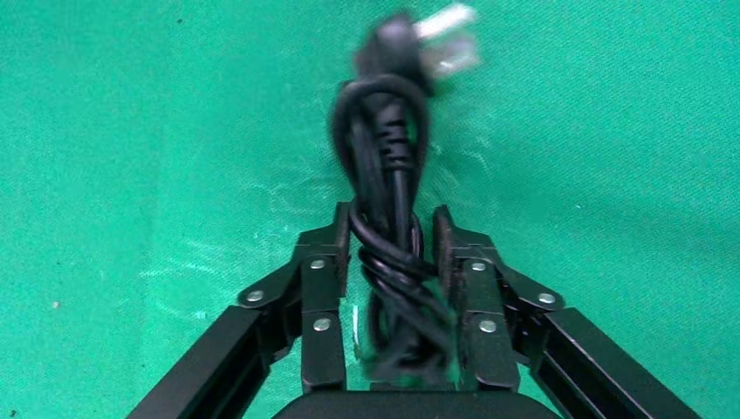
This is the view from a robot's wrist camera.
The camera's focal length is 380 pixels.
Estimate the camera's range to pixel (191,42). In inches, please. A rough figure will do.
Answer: 6 in.
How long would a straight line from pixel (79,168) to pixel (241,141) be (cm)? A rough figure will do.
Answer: 8 cm.
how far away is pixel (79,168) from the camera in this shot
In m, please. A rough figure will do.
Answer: 0.18 m.
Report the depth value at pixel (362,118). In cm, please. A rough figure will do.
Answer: 14 cm.
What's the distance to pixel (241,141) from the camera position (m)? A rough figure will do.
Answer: 0.17 m.
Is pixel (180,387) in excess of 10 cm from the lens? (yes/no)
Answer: No.
